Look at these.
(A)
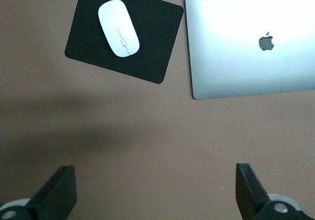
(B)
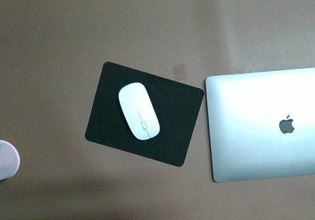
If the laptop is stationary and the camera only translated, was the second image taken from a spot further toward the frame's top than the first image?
yes
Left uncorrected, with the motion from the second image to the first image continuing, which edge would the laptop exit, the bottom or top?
top
